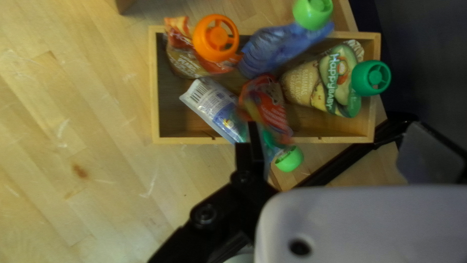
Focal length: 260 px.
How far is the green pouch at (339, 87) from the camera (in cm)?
27.8
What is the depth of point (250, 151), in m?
0.12
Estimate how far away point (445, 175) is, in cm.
11.7
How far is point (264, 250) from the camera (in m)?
0.07
